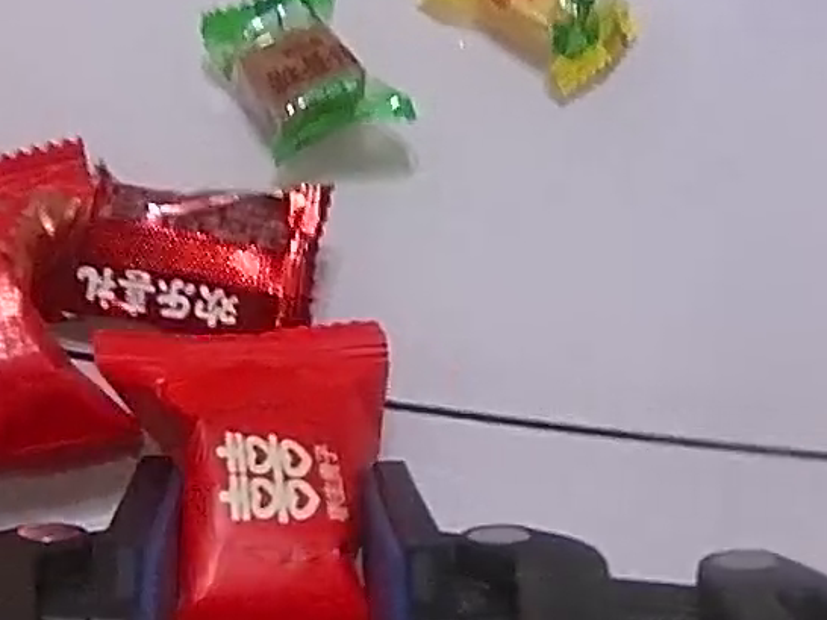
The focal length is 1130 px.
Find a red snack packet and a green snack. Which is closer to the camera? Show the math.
Red snack packet: at (268, 423), depth ≈ 15.7 cm
Green snack: at (276, 53), depth ≈ 23.3 cm
Compare the depths: 15.7 < 23.3
Closer to the camera: red snack packet
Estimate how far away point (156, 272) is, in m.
0.20
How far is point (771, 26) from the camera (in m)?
0.26
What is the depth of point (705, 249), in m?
0.23
